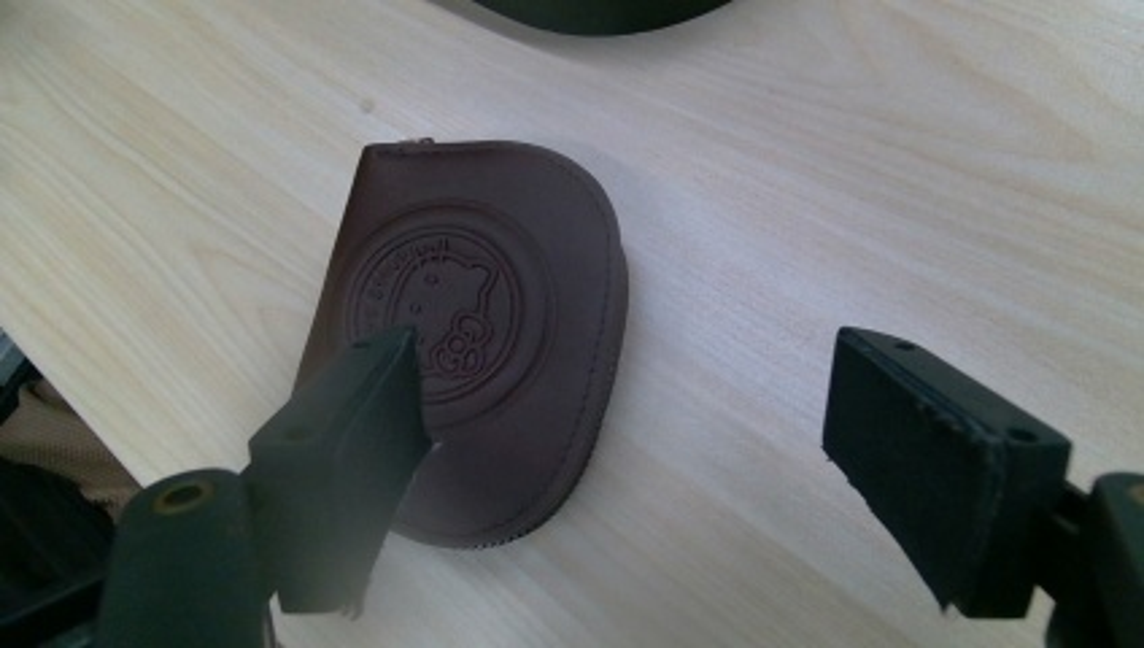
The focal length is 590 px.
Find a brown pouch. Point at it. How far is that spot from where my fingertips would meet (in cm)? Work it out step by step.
Where the fingertips would meet: pixel (617, 357), depth ≈ 11.2 cm
Brown pouch: pixel (478, 255), depth ≈ 15.8 cm
Forward = object depth − fingertip depth = 15.8 − 11.2 = 4.6 cm
Right of the fingertips ≈ -3.4 cm
Down from the fingertips ≈ -2.5 cm
Total distance = √(forward² + right² + down²) = √(4.6² + (-3.4)² + (-2.5)²) = 6.2 cm
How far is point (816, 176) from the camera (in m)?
0.170
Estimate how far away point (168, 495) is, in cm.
6.3
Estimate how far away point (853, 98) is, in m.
0.173
